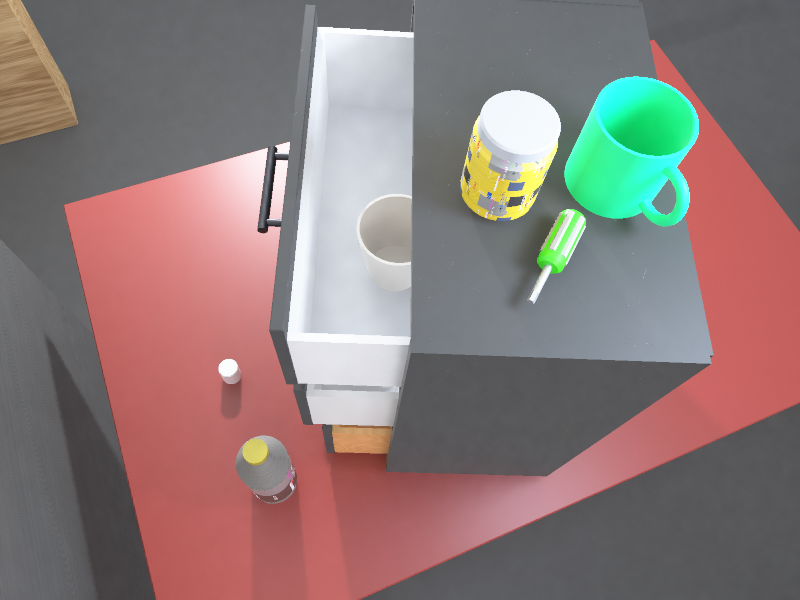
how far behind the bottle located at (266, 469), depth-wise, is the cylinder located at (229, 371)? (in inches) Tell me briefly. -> Just about 7.5 inches.
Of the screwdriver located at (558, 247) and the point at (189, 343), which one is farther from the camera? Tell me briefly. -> Probably the point at (189, 343).
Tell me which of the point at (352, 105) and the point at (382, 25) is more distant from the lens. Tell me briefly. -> The point at (382, 25) is the farther one.
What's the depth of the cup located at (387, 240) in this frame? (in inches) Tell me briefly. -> Somewhere near 29.1 inches.
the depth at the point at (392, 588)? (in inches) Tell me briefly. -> About 62.8 inches from the camera.
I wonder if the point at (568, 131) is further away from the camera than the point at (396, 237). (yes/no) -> no
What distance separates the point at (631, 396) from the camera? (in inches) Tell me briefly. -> 24.4 inches from the camera.
